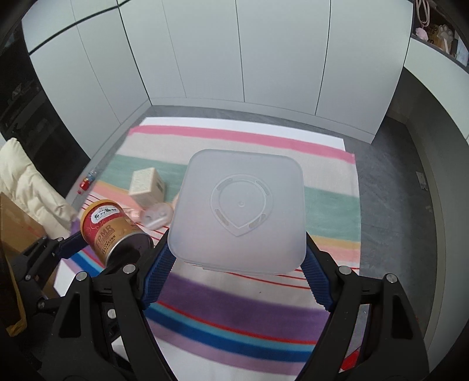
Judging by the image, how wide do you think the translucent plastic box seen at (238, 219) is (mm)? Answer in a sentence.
In reality, the translucent plastic box seen at (238, 219) is 80 mm wide.
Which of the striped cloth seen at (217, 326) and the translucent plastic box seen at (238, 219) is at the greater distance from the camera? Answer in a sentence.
Given the striped cloth seen at (217, 326) and the translucent plastic box seen at (238, 219), the farther one from the lens is the striped cloth.
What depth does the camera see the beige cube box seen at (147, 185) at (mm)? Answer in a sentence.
The depth of the beige cube box seen at (147, 185) is 262 mm.
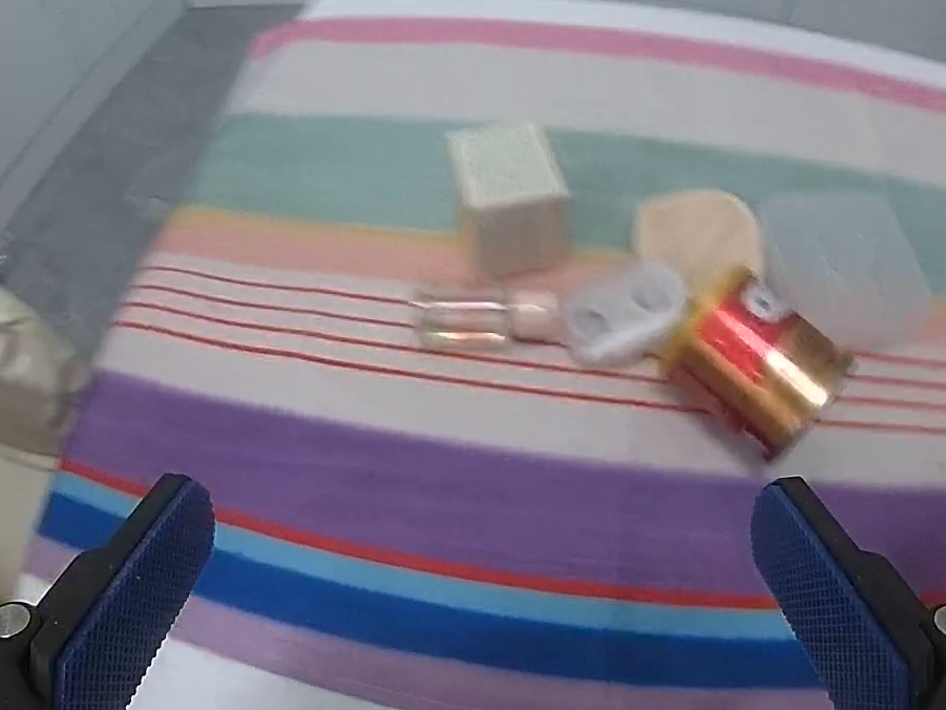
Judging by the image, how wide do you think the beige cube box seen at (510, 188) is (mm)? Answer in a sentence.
In reality, the beige cube box seen at (510, 188) is 48 mm wide.
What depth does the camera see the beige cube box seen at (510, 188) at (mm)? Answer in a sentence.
The depth of the beige cube box seen at (510, 188) is 271 mm.
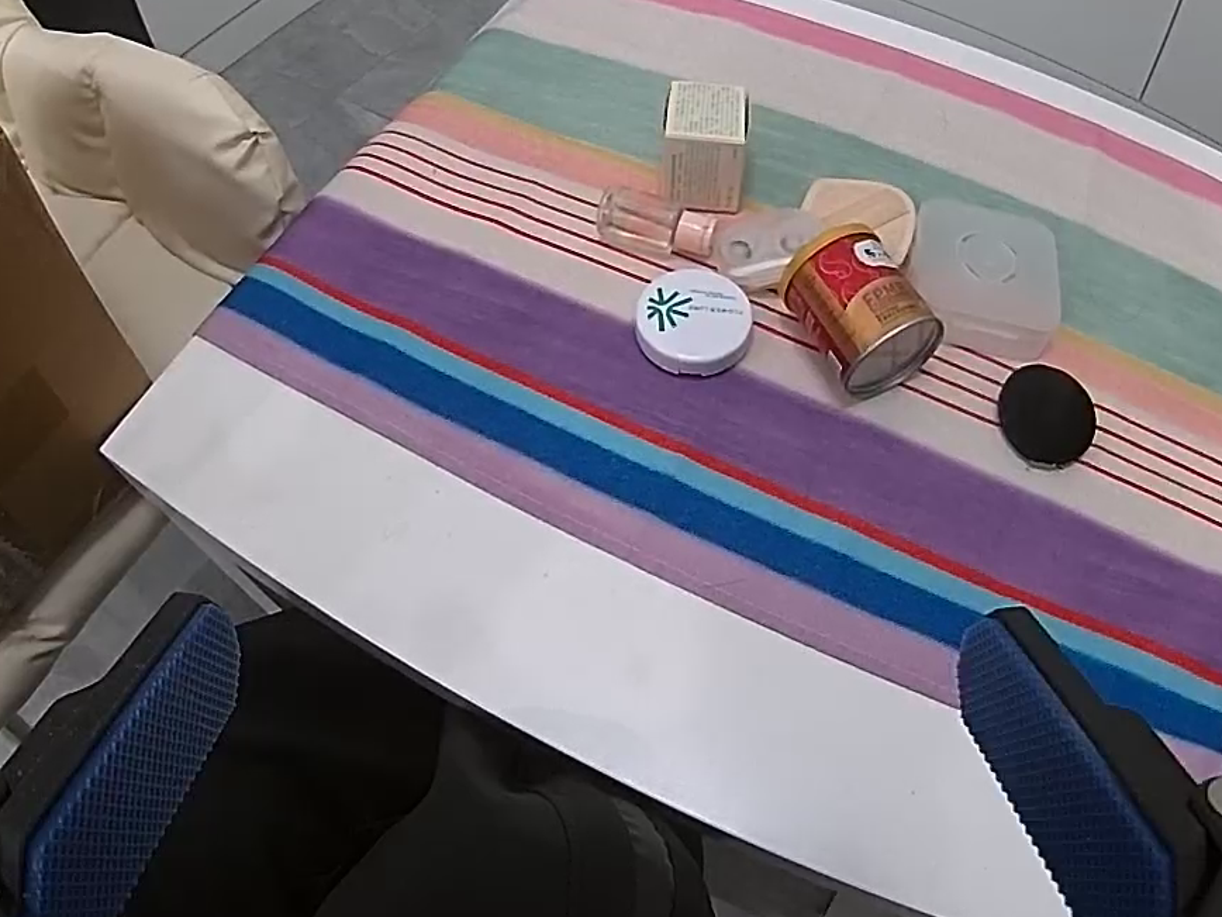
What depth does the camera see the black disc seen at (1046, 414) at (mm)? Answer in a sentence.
The depth of the black disc seen at (1046, 414) is 382 mm.
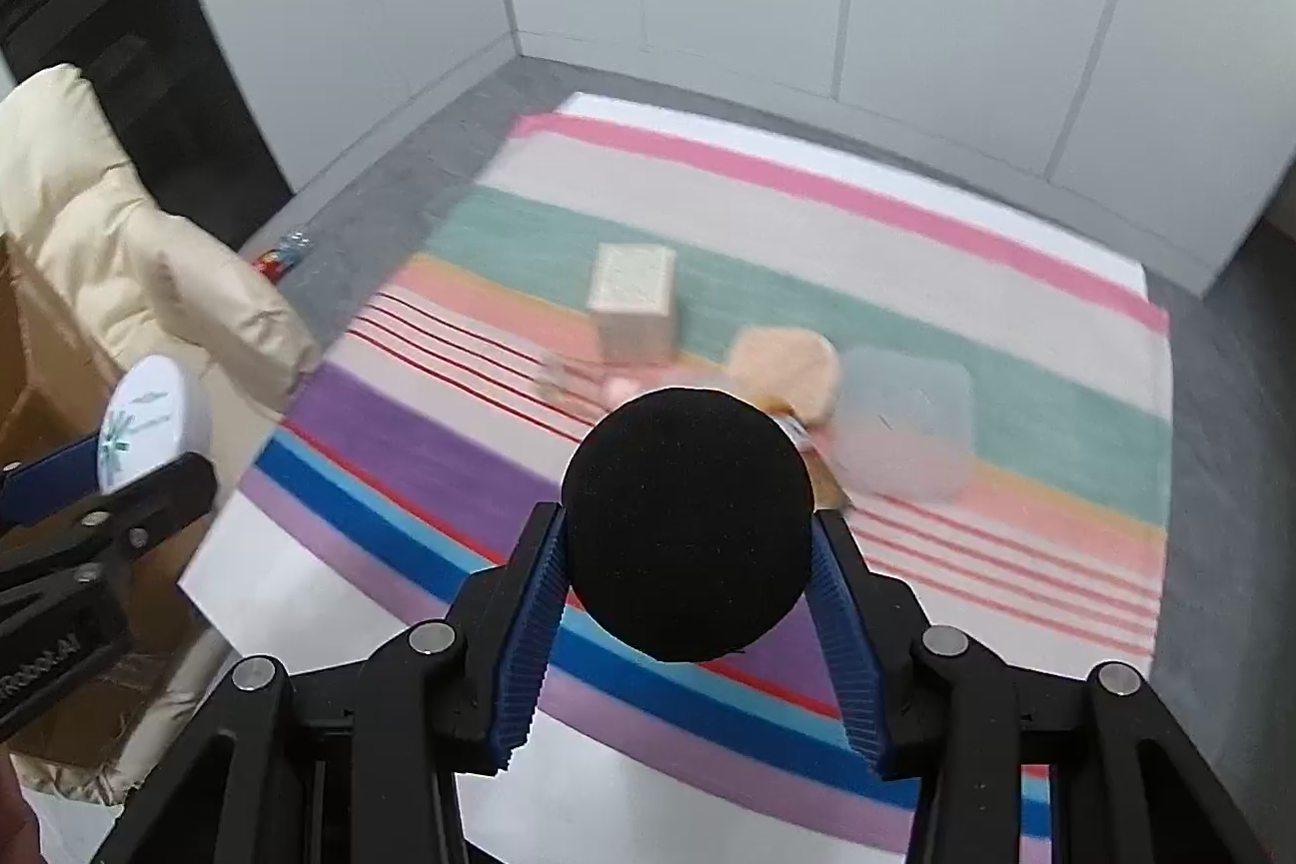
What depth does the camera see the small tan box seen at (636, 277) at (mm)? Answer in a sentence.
The depth of the small tan box seen at (636, 277) is 345 mm.
